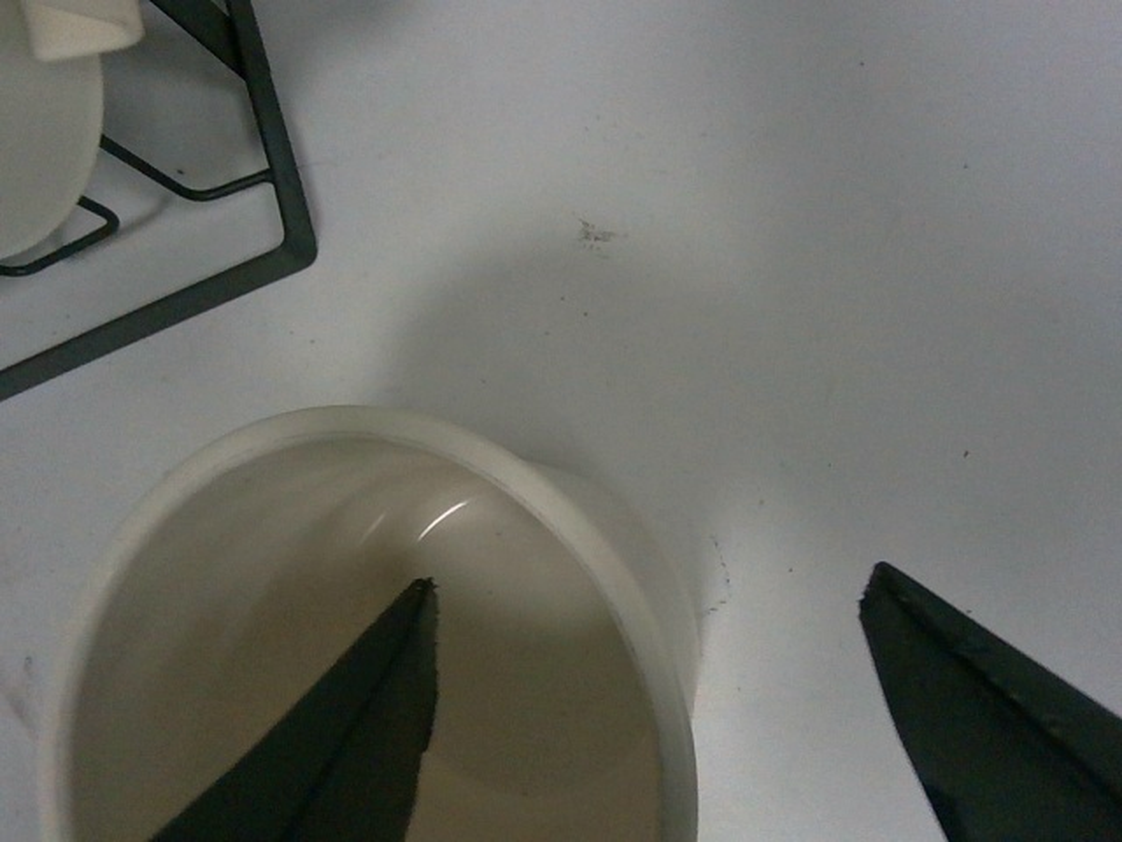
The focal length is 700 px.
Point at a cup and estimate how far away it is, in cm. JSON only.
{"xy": [230, 581], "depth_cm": 12.5}
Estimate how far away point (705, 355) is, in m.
0.172
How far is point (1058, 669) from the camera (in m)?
0.150
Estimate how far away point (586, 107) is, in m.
0.185
